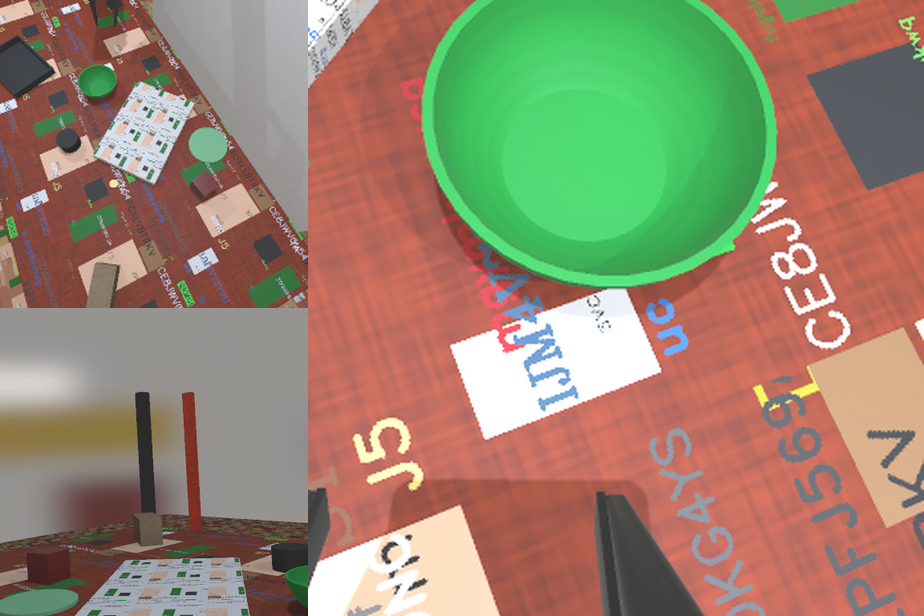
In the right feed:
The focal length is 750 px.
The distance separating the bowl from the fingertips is 6 in.
